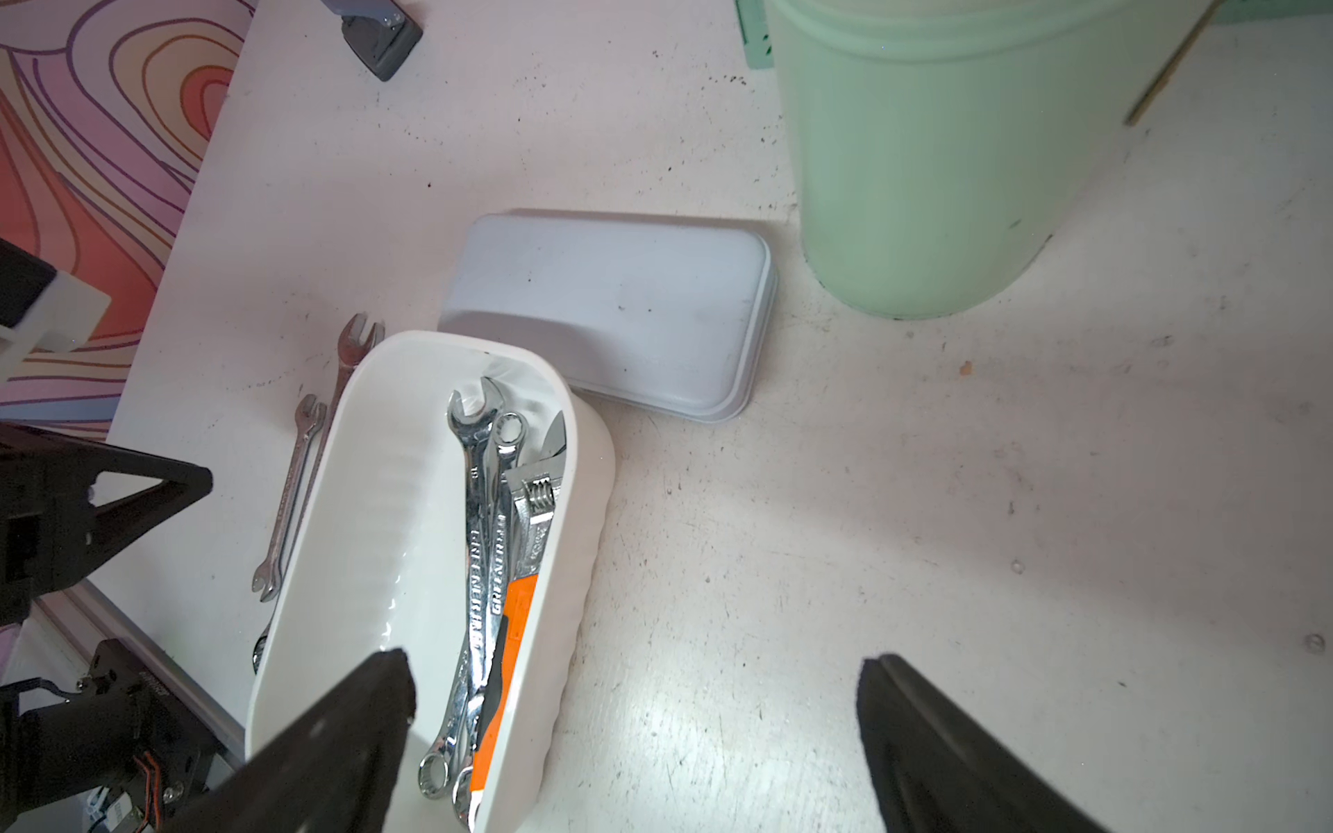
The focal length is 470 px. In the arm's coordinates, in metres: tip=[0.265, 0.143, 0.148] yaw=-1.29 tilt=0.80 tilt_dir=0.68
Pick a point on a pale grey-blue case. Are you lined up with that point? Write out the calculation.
Pale grey-blue case: at (613, 310)
Going straight down, the gripper lands at: (764, 605)
Offset right in the image ≈ -0.069 m
Offset up in the image ≈ 0.143 m
Image right, in the arm's axes = (cos(yaw), sin(yaw)) = (cos(-1.29), sin(-1.29)) = (0.277, -0.961)
Image up, in the arm's axes = (-sin(yaw), cos(yaw)) = (0.961, 0.277)
Move = offset right × image right + offset up × image up = -0.069 × (0.277, -0.961) + 0.143 × (0.961, 0.277) = (0.118, 0.106) m
Goal = tip + move = (0.265, 0.143) + (0.118, 0.106) = (0.383, 0.249) m
Distance to move = √(0.118² + 0.106²) = 0.159 m
Lined up (within 0.02 m)? 0.159 ≥ 0.02, so no
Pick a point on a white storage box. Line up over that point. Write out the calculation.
White storage box: at (374, 505)
Going straight down, the gripper lands at: (764, 605)
Offset right in the image ≈ -0.240 m
Offset up in the image ≈ 0.048 m
Image right, in the arm's axes = (cos(yaw), sin(yaw)) = (cos(-1.29), sin(-1.29)) = (0.277, -0.961)
Image up, in the arm's axes = (-sin(yaw), cos(yaw)) = (0.961, 0.277)
Move = offset right × image right + offset up × image up = -0.240 × (0.277, -0.961) + 0.048 × (0.961, 0.277) = (-0.020, 0.244) m
Goal = tip + move = (0.265, 0.143) + (-0.020, 0.244) = (0.245, 0.387) m
Distance to move = √((-0.020)² + 0.244²) = 0.245 m
Lined up already (within 0.02 m)? 0.245 ≥ 0.02, so no
